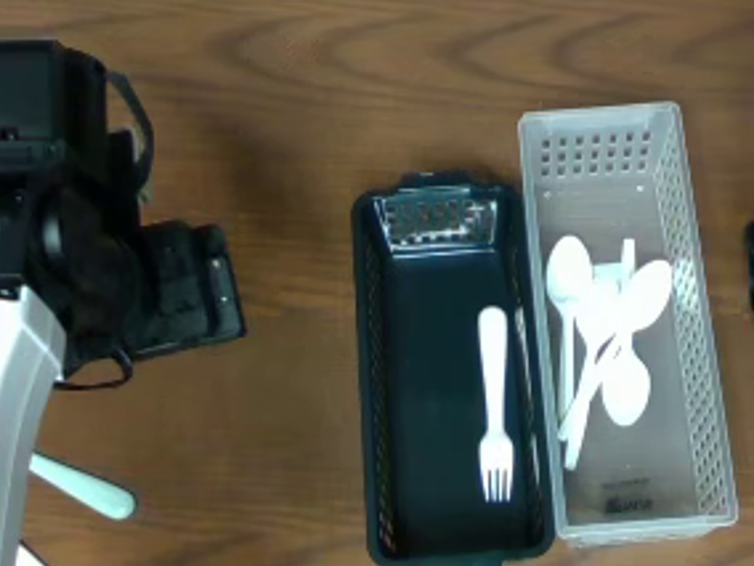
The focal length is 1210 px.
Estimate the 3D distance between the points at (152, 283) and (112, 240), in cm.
4.1
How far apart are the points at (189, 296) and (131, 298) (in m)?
0.04
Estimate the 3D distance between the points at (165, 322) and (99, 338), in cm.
4.2
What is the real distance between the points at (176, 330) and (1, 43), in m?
0.17
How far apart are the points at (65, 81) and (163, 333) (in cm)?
14.7
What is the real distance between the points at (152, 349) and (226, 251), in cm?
7.0
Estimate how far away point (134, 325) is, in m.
0.63
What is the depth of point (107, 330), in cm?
61.3
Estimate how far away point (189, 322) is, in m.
0.65
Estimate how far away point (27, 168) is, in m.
0.48
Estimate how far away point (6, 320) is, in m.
0.46
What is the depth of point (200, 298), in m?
0.65
